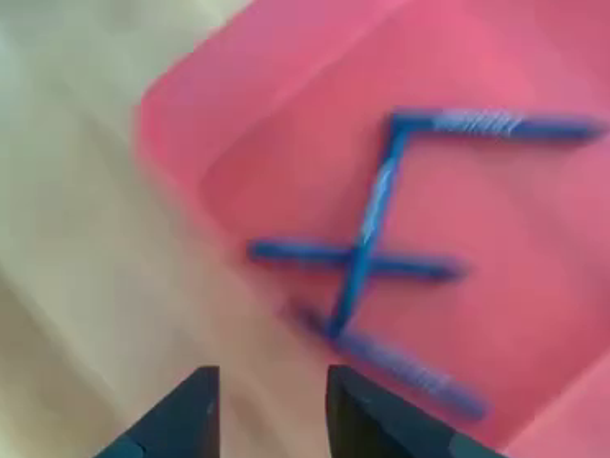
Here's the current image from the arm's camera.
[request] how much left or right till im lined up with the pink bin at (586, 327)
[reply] right 13.4 centimetres
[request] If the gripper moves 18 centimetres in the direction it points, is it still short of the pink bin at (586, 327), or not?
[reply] nope
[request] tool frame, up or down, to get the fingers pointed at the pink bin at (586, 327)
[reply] down
